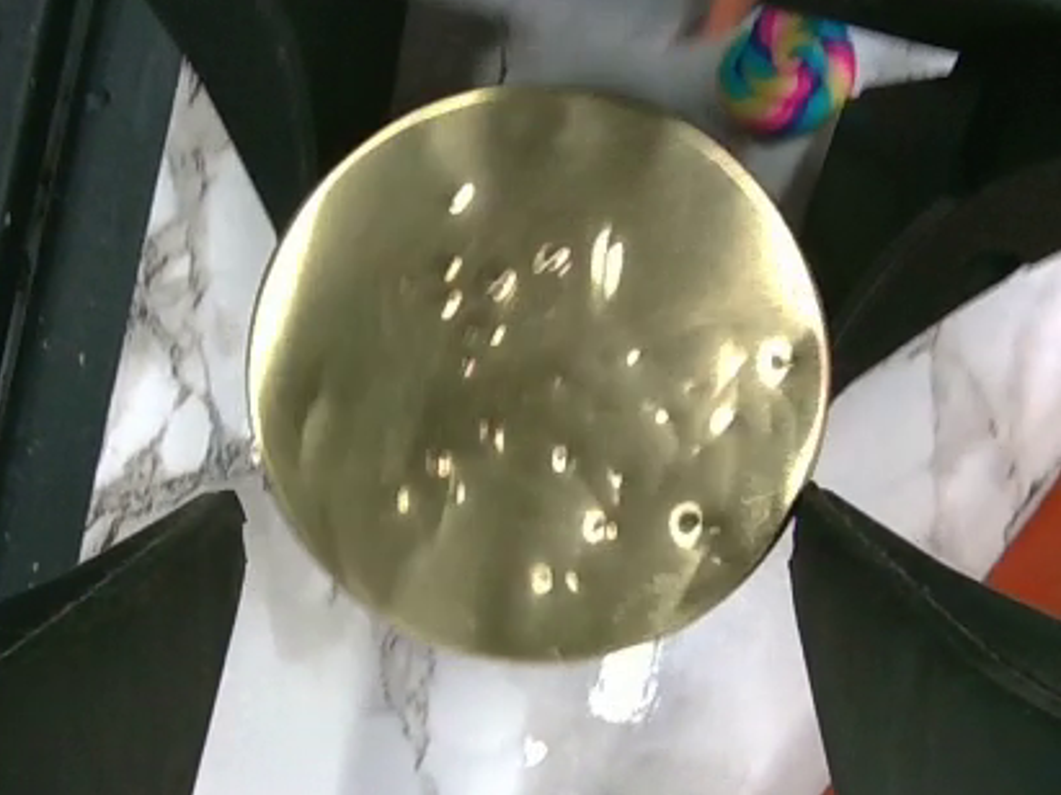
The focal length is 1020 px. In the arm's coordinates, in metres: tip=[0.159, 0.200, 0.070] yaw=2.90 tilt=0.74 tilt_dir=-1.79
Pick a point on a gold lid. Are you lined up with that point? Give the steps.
Gold lid: pixel (535, 365)
Spot straight below the gripper: (510, 516)
Offset right in the picture ≈ 0.004 m
Offset up in the picture ≈ 0.023 m
Picture right, in the arm's axes = (cos(yaw), sin(yaw)) = (cos(2.90), sin(2.90)) = (-0.971, 0.239)
Picture up, in the arm's axes = (-sin(yaw), cos(yaw)) = (-0.239, -0.971)
Move = offset right * picture right + offset up * picture up = 0.004 * (-0.971, 0.239) + 0.023 * (-0.239, -0.971) = (-0.009, -0.021) m
Goal = tip + move = (0.159, 0.200) + (-0.009, -0.021) = (0.150, 0.179) m
Distance to move = sqrt((-0.009)^2 + (-0.021)^2) = 0.023 m
Lined up (within 0.02 m)? 0.023 >= 0.02, so no
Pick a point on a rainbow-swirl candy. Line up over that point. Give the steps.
Rainbow-swirl candy: pixel (788, 68)
Spot straight below the gripper: (510, 516)
Offset right in the picture ≈ 0.051 m
Offset up in the picture ≈ 0.072 m
Picture right, in the arm's axes = (cos(yaw), sin(yaw)) = (cos(2.90), sin(2.90)) = (-0.971, 0.239)
Picture up, in the arm's axes = (-sin(yaw), cos(yaw)) = (-0.239, -0.971)
Move = offset right * picture right + offset up * picture up = 0.051 * (-0.971, 0.239) + 0.072 * (-0.239, -0.971) = (-0.067, -0.058) m
Goal = tip + move = (0.159, 0.200) + (-0.067, -0.058) = (0.092, 0.142) m
Distance to move = sqrt((-0.067)^2 + (-0.058)^2) = 0.089 m
Lined up to begin with (within 0.02 m)? 0.089 >= 0.02, so no
